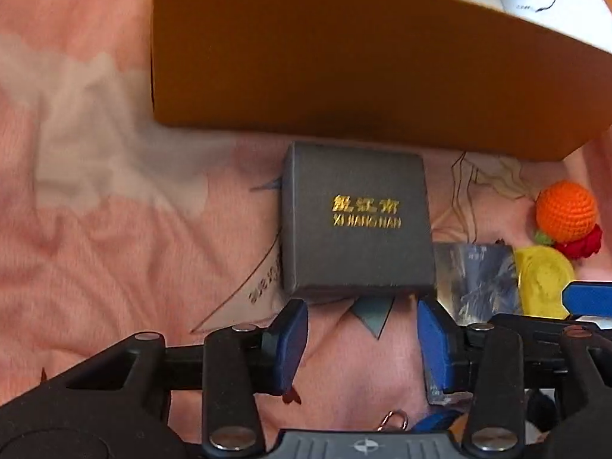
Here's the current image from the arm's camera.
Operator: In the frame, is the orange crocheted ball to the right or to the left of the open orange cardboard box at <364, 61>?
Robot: right
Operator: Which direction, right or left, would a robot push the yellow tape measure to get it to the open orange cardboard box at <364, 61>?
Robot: left
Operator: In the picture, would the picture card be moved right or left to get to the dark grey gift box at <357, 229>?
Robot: left
